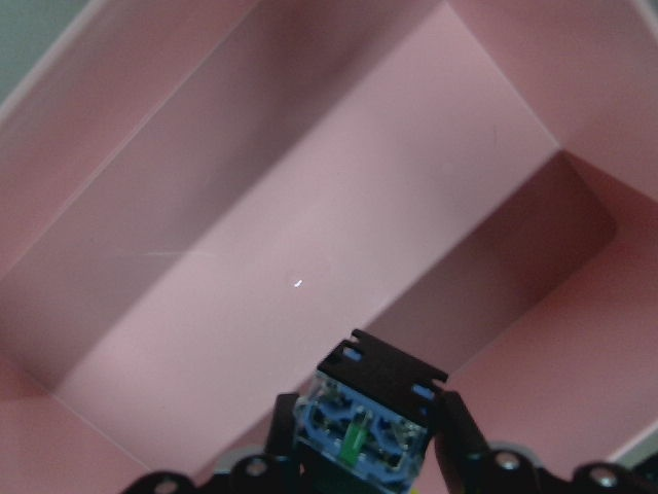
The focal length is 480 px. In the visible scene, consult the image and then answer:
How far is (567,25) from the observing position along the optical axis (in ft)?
0.568

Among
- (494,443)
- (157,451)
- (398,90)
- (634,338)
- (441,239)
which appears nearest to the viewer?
(494,443)

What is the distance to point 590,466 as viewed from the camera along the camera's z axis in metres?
0.106

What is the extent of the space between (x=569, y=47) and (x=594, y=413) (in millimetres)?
148

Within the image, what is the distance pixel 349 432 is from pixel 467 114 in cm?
18.6

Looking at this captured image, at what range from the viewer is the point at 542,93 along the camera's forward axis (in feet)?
0.737

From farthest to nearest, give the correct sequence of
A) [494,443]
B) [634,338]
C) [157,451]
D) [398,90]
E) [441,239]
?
[157,451]
[441,239]
[398,90]
[634,338]
[494,443]

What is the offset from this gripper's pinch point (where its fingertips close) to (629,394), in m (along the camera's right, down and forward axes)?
(0.109, 0.001, 0.032)

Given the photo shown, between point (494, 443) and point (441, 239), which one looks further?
point (441, 239)

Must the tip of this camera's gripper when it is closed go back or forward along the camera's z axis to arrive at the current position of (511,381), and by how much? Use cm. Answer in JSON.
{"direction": "forward", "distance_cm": 8.5}

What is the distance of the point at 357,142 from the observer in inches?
9.68

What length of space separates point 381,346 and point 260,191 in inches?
5.57

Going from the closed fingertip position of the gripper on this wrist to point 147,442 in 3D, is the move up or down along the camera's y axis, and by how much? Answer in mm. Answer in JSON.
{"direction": "down", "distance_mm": 57}

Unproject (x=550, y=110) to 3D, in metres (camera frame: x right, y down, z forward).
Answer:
(0.107, -0.067, 0.231)

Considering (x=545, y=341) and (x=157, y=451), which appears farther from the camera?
(x=157, y=451)

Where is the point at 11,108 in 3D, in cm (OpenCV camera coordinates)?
(-9.5, -4.2, 14.2)

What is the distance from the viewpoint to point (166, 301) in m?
0.262

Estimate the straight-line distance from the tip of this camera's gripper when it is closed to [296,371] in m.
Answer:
0.119

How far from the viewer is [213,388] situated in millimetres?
276

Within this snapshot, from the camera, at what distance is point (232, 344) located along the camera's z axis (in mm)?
269

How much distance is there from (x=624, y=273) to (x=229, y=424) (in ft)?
0.760

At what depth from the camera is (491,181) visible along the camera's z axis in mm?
254

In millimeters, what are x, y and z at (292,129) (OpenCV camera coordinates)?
(-19, -61, 242)

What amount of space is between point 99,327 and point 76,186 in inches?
3.12

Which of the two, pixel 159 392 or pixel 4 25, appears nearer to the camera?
pixel 4 25

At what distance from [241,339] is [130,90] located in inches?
5.56

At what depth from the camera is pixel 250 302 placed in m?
0.263
